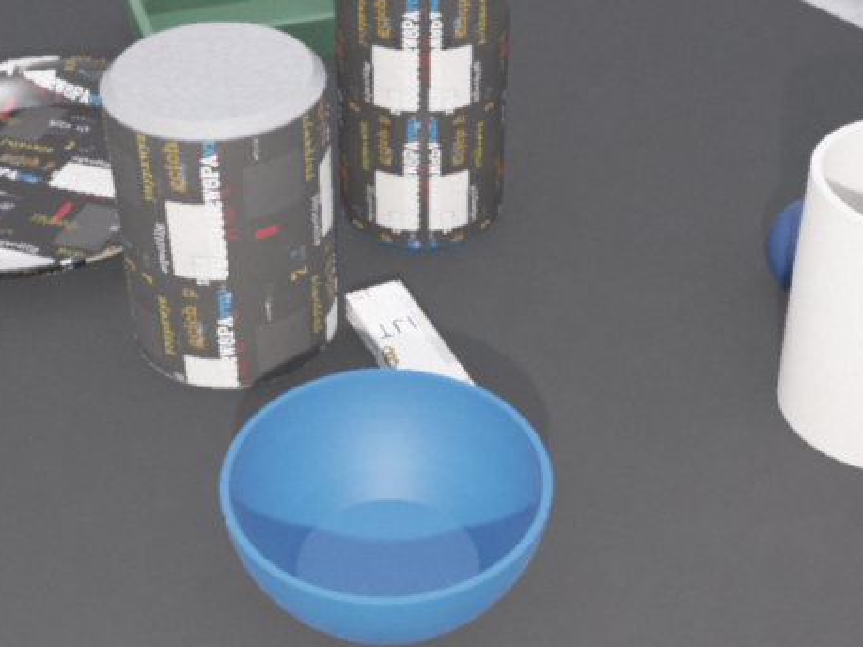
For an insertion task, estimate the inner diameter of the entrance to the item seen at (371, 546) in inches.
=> 4
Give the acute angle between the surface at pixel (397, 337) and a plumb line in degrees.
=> 90
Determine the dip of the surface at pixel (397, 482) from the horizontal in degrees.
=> 49
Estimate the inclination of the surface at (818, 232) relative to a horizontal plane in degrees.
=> 89
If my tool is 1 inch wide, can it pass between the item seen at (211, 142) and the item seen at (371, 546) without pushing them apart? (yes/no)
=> yes
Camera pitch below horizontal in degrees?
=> 39
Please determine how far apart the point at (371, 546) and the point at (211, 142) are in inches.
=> 5
